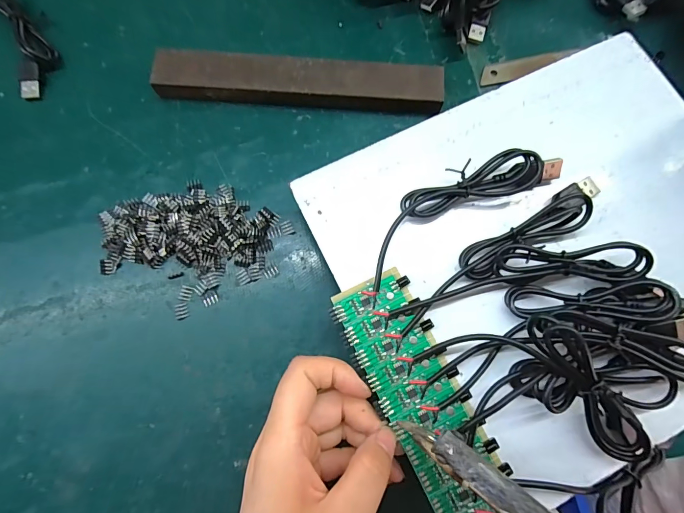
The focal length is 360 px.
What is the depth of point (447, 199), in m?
0.199
